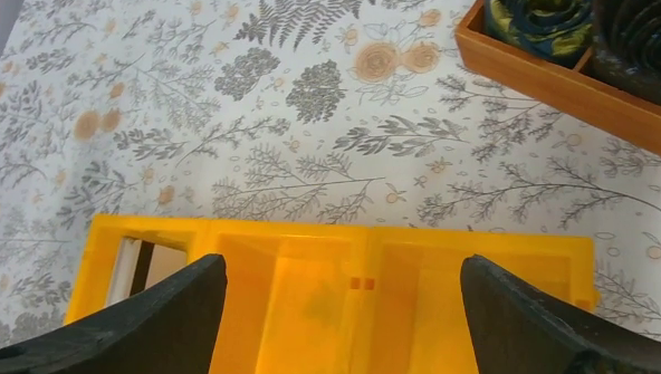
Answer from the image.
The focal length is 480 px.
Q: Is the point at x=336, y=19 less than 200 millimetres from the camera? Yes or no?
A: no
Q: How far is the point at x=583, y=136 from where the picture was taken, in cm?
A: Approximately 32.9 centimetres.
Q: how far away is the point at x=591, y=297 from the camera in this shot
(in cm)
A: It's 22.7 centimetres away.
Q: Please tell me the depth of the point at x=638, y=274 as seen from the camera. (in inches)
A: Roughly 11.3 inches from the viewpoint.
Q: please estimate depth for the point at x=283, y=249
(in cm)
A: Maybe 36.1 centimetres.
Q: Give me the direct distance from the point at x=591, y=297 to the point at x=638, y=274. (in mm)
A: Around 88 millimetres.
